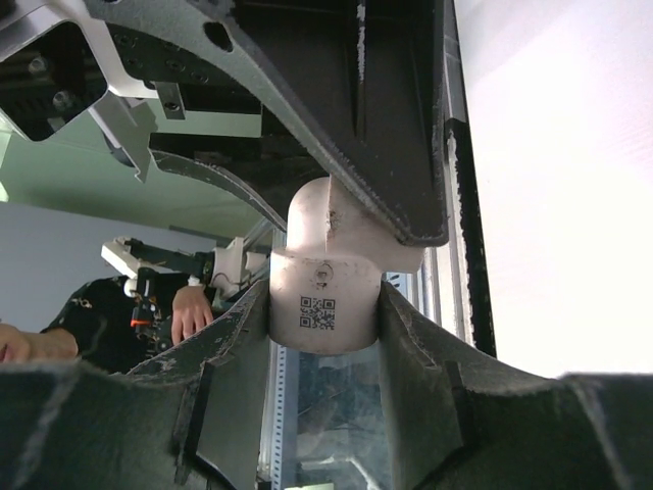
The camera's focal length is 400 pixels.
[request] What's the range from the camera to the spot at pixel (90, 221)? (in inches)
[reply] Around 74.4 in.
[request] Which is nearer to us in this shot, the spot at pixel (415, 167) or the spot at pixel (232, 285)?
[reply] The spot at pixel (415, 167).
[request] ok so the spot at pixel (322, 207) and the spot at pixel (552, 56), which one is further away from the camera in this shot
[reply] The spot at pixel (552, 56).
